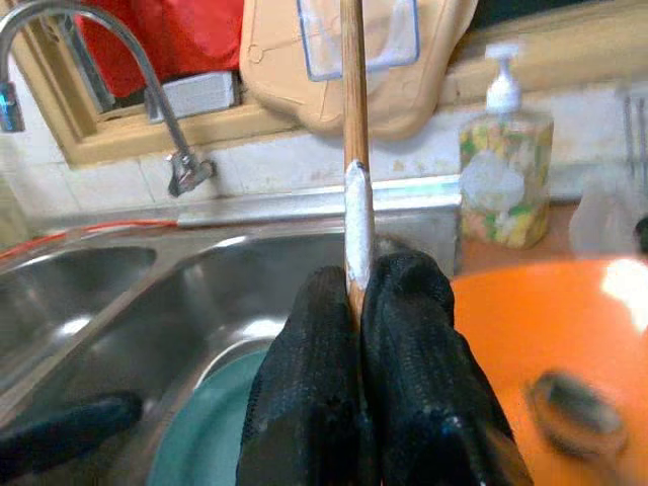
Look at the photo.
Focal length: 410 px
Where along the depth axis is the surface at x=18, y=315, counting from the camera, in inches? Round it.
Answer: 27
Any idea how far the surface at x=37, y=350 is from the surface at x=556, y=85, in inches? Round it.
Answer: 33
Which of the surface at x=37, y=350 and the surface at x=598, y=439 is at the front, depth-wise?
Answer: surface at x=598, y=439
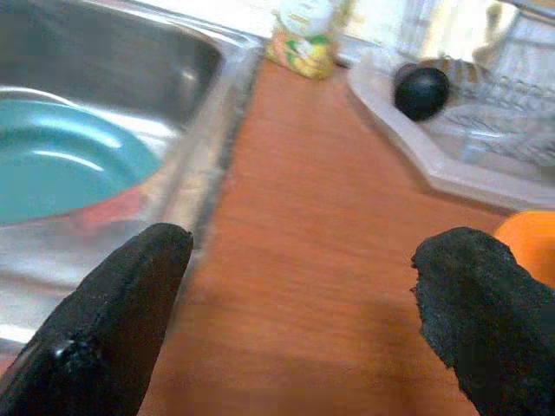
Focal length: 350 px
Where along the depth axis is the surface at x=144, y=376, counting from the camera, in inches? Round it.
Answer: 3
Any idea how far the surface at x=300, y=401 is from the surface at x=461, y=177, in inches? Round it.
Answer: 7
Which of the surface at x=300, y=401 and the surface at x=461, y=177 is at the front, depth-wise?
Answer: surface at x=300, y=401
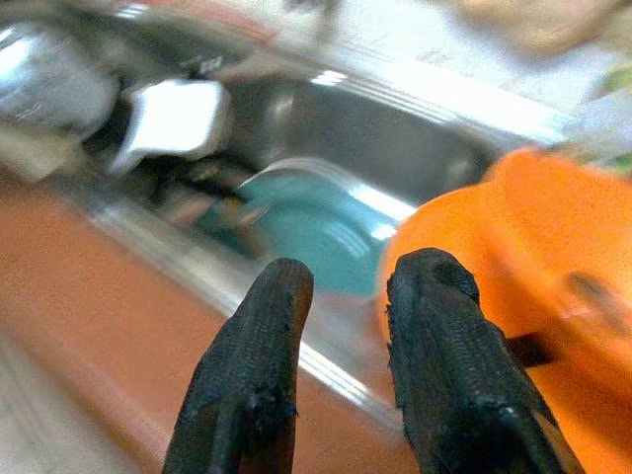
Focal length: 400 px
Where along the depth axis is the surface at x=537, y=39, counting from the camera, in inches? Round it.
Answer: 18
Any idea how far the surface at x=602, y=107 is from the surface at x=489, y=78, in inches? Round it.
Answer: 7
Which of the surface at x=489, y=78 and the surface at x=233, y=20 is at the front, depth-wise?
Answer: surface at x=489, y=78
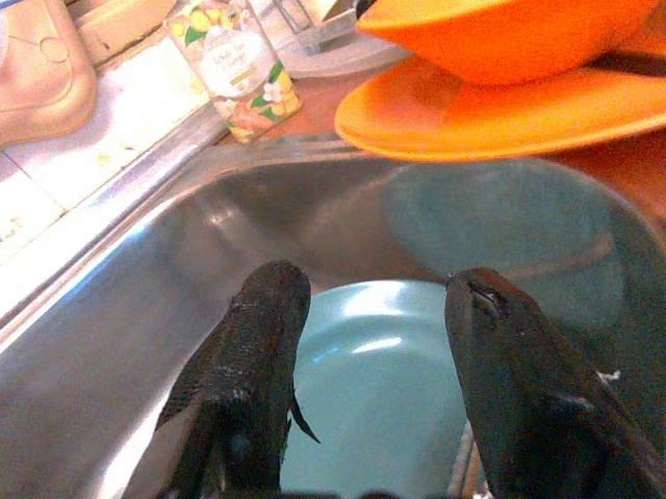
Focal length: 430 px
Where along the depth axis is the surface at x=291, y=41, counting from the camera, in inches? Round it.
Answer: 20
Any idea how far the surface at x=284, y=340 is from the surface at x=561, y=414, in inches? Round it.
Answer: 2
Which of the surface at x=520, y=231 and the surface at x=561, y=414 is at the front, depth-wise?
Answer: surface at x=561, y=414
